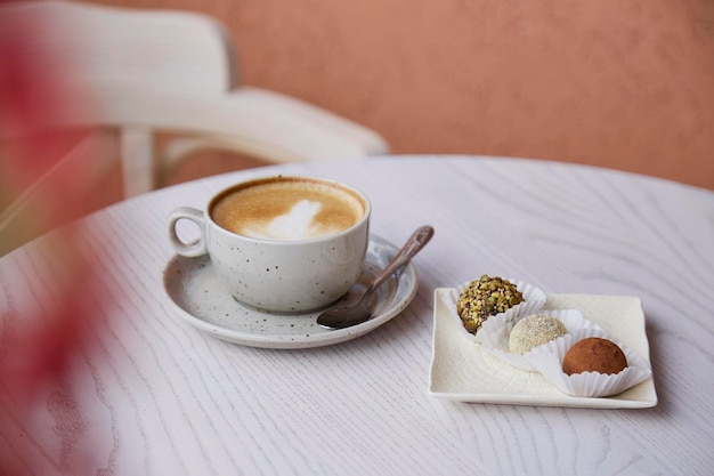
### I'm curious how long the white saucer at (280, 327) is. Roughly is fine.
146 millimeters

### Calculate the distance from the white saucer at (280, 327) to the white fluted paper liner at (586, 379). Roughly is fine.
191 millimeters

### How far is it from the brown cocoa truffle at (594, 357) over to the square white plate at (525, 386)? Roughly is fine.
43 millimeters

